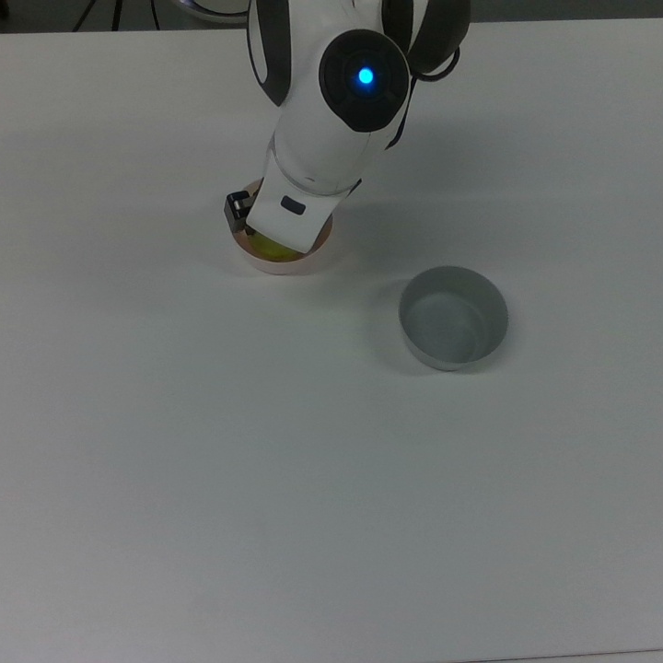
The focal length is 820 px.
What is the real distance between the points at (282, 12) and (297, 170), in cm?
12.5
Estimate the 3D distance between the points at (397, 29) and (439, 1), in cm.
4.0
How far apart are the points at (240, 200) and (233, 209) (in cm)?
1.2
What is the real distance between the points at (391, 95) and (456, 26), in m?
0.115
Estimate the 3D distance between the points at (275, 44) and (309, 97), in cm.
6.7
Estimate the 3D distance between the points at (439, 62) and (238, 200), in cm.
24.1
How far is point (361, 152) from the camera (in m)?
0.621
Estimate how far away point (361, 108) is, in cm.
58.8
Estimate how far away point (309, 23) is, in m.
0.608
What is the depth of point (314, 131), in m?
0.610
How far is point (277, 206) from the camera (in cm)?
71.5
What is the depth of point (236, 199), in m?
0.815
